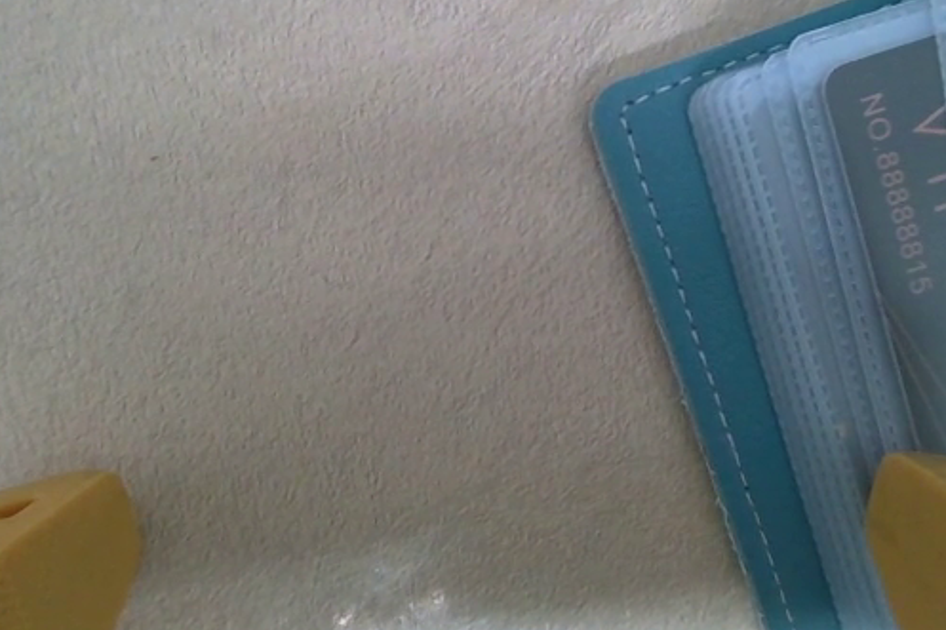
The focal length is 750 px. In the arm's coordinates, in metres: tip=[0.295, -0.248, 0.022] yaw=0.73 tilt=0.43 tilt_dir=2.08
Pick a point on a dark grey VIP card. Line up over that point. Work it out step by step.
Dark grey VIP card: pixel (884, 96)
Going straight down, the gripper lands at: (487, 475)
Gap right in the image ≈ 0.048 m
Gap up in the image ≈ 0.050 m
Image right, in the arm's axes = (cos(yaw), sin(yaw)) = (cos(0.73), sin(0.73)) = (0.745, 0.667)
Image up, in the arm's axes = (-sin(yaw), cos(yaw)) = (-0.667, 0.745)
Move = gap right × image right + gap up × image up = 0.048 × (0.745, 0.667) + 0.050 × (-0.667, 0.745) = (0.002, 0.069) m
New position = tip + move = (0.295, -0.248) + (0.002, 0.069) = (0.297, -0.179) m
Length of the move = √(0.002² + 0.069²) = 0.069 m
Lined up before moving (within 0.02 m)? 0.069 ≥ 0.02, so no
